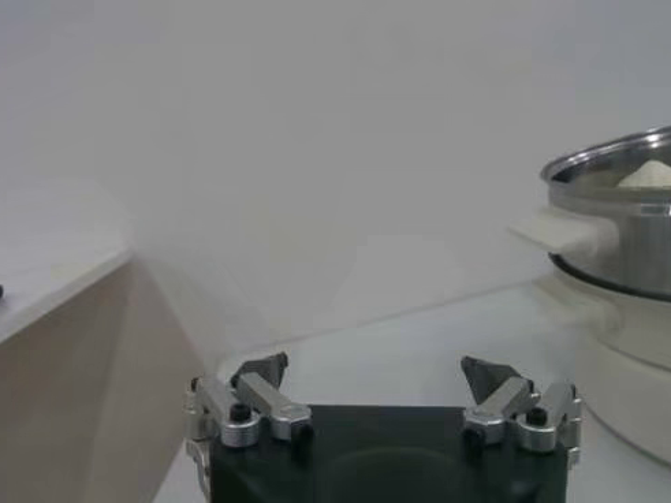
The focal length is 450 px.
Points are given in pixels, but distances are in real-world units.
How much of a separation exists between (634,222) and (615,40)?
451 mm

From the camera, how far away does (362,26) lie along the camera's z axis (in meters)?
0.583

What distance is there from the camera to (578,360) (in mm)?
396

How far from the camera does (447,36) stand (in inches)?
23.07

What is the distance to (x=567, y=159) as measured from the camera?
16.69 inches

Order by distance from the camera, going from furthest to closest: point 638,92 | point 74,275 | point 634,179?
point 638,92 → point 74,275 → point 634,179

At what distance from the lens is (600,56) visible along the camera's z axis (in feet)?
1.946

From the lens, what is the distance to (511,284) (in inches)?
26.82

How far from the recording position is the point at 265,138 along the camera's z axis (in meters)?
0.623

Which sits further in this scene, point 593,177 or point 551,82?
point 551,82

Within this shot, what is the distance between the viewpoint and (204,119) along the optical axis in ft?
2.023

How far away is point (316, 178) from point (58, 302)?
346mm

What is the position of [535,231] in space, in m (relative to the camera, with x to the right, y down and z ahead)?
(0.152, -0.015, 0.334)

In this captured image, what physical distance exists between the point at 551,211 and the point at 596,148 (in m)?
0.137

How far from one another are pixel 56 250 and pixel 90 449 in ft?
1.140

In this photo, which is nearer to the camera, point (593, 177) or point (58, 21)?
point (593, 177)

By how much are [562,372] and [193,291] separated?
20.17 inches

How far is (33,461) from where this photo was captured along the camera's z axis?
0.777 meters

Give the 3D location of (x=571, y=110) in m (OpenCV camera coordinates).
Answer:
(0.331, -0.198, 0.610)

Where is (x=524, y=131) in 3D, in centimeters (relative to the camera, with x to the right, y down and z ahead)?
(26.6, -16.8, 61.9)

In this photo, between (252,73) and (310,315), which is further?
(310,315)

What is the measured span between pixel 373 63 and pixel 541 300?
389 millimetres

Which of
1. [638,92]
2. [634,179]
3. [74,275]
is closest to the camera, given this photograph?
[634,179]
